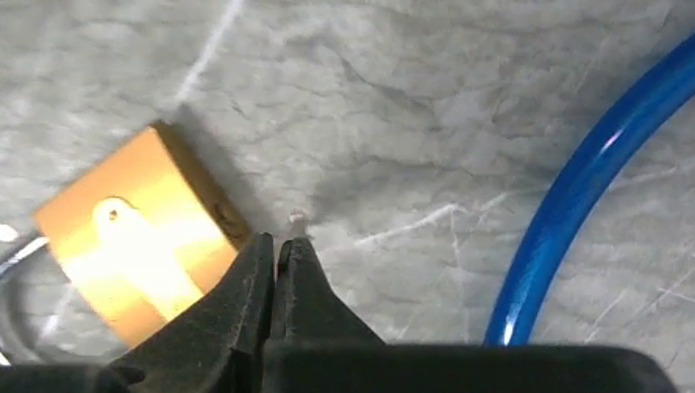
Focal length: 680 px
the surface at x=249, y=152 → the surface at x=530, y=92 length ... 8.2 cm.
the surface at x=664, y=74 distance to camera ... 17.5 cm.
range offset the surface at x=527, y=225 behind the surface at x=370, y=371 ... 16.6 cm.
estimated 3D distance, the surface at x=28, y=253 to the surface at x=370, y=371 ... 20.8 cm.
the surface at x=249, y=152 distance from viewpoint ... 20.0 cm.
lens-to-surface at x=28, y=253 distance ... 21.4 cm.
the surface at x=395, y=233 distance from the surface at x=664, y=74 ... 8.4 cm.
